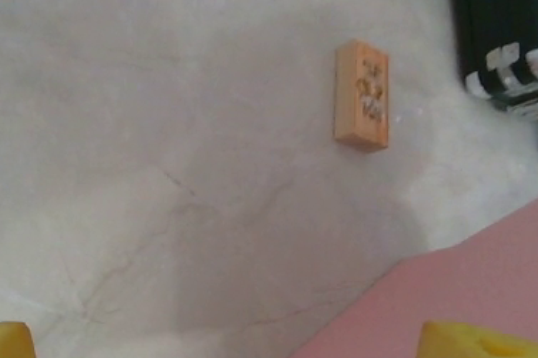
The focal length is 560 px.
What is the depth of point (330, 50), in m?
0.33
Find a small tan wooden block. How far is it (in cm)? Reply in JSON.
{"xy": [360, 93], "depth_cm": 31.2}
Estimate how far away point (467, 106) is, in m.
0.39
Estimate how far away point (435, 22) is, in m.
0.40
